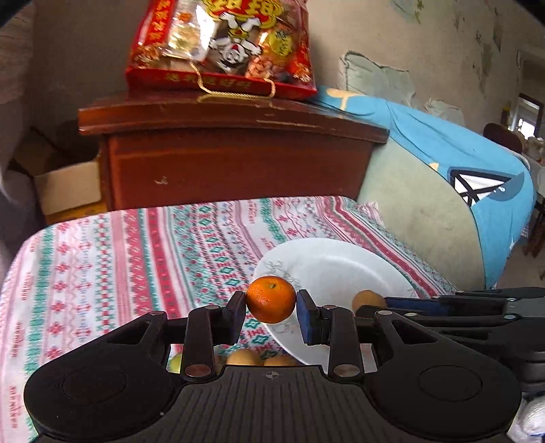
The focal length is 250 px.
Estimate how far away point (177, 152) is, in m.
0.274
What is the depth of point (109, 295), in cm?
21.5
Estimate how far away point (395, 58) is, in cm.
74.0
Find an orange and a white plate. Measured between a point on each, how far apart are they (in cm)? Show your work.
Orange: at (269, 295), depth ≈ 14.9 cm
White plate: at (333, 270), depth ≈ 31.2 cm
Gap in the image plane ≈ 7.9 cm
Depth gap = 31.2 − 14.9 = 16.3 cm
Distance = √(gap in the image plane² + depth gap²) = √(7.9² + 16.3²) = 18.1 cm
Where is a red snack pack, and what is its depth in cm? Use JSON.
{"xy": [239, 45], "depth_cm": 38.1}
